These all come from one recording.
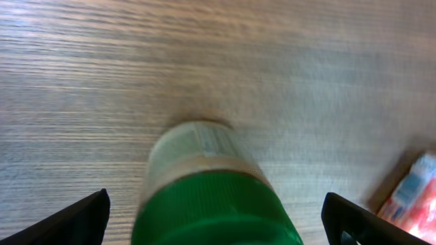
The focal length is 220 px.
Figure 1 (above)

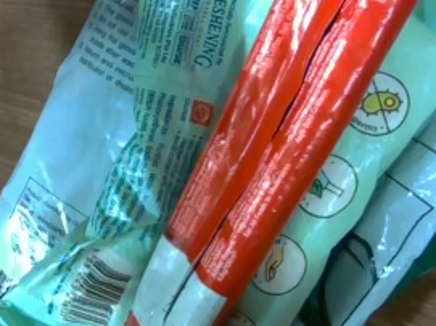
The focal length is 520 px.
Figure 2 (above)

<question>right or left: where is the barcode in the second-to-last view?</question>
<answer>right</answer>
